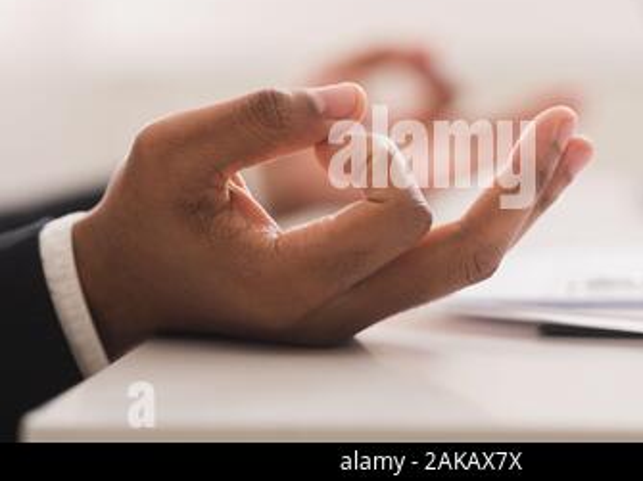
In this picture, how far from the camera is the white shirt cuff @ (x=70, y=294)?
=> Estimated at 651 mm.
